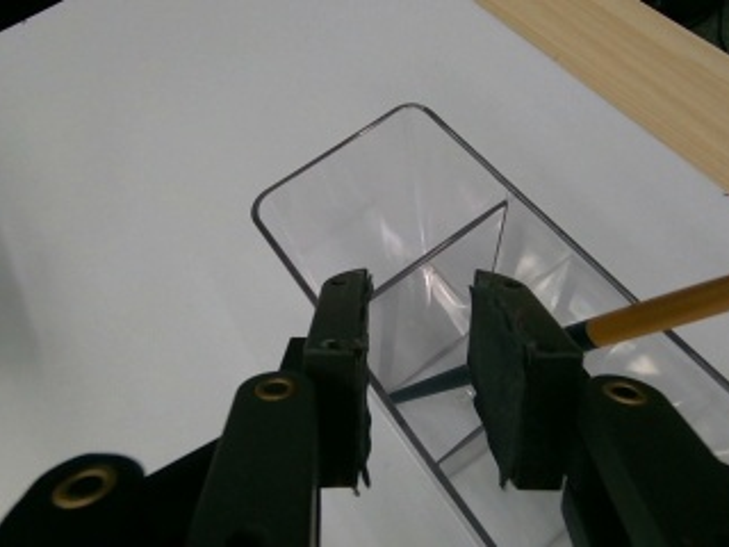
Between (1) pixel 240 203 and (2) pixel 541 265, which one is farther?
(1) pixel 240 203

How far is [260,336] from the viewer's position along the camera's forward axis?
0.767 feet

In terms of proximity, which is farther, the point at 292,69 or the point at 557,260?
the point at 292,69

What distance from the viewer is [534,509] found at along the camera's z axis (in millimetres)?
183

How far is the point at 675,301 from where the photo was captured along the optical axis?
10.0cm

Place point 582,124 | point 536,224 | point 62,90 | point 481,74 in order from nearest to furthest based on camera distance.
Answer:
point 536,224
point 582,124
point 481,74
point 62,90

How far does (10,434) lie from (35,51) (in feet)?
0.908

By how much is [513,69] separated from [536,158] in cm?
6.5

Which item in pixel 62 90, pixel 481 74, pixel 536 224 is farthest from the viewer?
pixel 62 90

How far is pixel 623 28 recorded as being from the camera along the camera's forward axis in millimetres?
315

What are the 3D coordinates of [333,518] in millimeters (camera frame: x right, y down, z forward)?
(-12, 96, 194)

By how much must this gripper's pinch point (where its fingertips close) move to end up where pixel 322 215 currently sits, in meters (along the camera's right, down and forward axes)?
(-0.024, -0.025, 0.047)

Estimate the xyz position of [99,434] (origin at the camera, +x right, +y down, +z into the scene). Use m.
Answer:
(-0.121, 0.073, 0.225)

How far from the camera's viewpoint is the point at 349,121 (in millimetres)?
285

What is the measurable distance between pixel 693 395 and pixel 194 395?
211 millimetres

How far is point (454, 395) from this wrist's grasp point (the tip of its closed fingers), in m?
0.106

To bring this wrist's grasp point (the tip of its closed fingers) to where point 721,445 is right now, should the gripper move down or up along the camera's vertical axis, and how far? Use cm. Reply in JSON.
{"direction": "down", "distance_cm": 5.9}

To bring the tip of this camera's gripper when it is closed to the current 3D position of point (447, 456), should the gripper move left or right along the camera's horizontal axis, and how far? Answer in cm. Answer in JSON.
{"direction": "right", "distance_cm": 2.3}

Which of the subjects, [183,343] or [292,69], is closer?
[183,343]

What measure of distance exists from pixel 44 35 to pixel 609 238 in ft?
1.334

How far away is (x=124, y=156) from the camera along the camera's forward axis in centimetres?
30.1

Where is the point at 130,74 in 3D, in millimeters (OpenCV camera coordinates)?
(-156, -134, 332)

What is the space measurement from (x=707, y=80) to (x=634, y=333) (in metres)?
0.262

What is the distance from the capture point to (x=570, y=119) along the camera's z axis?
0.865 ft

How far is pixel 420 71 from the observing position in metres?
0.293

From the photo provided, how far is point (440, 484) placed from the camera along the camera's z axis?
0.190 m

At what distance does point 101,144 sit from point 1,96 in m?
0.102
